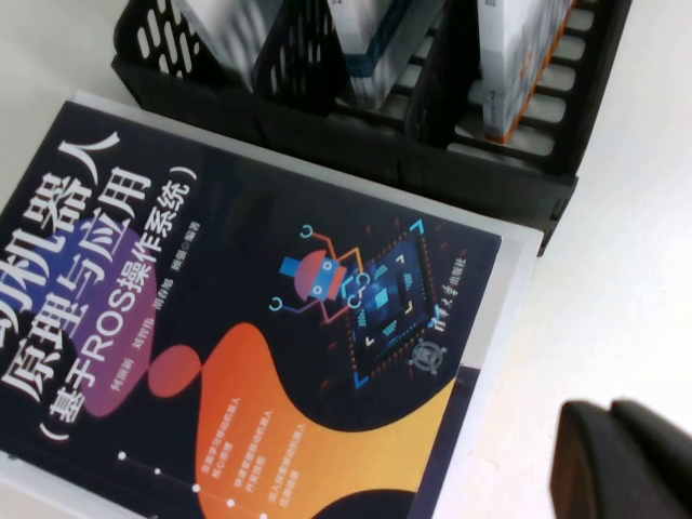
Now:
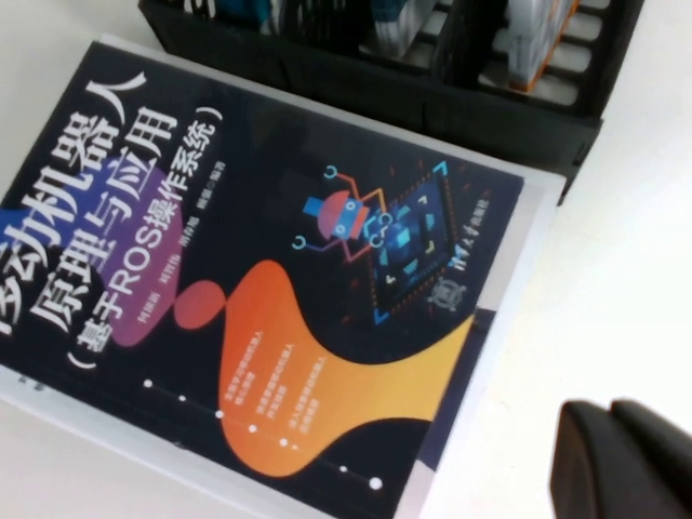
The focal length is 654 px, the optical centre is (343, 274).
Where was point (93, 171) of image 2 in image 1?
[65, 233]
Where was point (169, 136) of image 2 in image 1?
[142, 197]
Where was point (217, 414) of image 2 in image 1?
[194, 488]
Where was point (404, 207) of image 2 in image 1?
[382, 266]
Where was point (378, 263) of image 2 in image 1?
[357, 324]
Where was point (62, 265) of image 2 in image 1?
[33, 331]
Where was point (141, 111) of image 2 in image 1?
[114, 172]
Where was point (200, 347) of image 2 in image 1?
[175, 416]
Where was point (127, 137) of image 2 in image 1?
[100, 198]
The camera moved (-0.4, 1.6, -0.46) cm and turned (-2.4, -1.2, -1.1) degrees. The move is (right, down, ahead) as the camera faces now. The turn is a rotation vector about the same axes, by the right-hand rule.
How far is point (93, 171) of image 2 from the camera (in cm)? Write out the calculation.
In image 1: (65, 233)
Lens distortion: small
Without the rotation = (65, 233) rotated by (2.4, 1.2, 1.1) degrees = (81, 201)
Shift in y = 201 - 171 = 30 px
Pixels from centre = 201 - 274 = -73 px
Depth = (focal length × move down - pixels from centre × move ahead) / shift = (654 × 1.6 - (-73) × (-0.46)) / 30 = (1046.4 - 33.58) / 30 = 1012.82 / 30 = 33.8 cm
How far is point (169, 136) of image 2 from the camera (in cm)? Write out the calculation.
In image 1: (142, 197)
Lens distortion: small
Without the rotation = (142, 197) rotated by (2.4, 1.2, 1.1) degrees = (158, 166)
Shift in y = 166 - 136 = 30 px
Pixels from centre = 166 - 274 = -108 px
Depth = (focal length × move down - pixels from centre × move ahead) / shift = (654 × 1.6 - (-108) × (-0.46)) / 30 = (1046.4 - 49.68) / 30 = 996.72 / 30 = 33.2 cm
